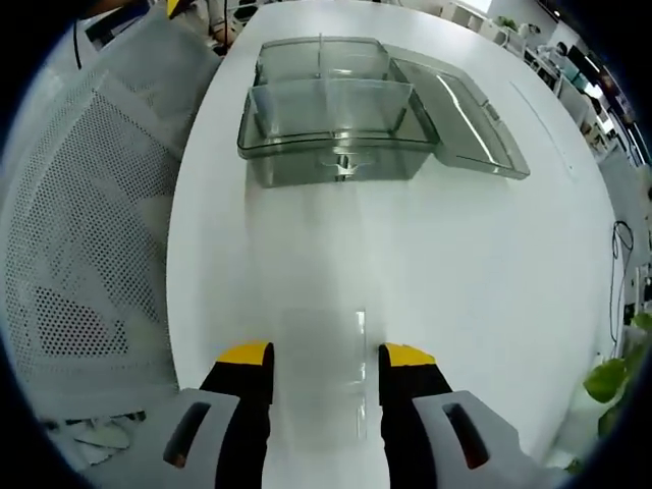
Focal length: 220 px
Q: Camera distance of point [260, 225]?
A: 13.6 cm
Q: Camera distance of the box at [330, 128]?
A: 15.3 cm
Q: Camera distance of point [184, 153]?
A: 15.1 cm
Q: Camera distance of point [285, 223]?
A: 13.6 cm
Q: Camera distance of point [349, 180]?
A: 14.2 cm
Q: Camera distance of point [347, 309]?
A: 12.4 cm
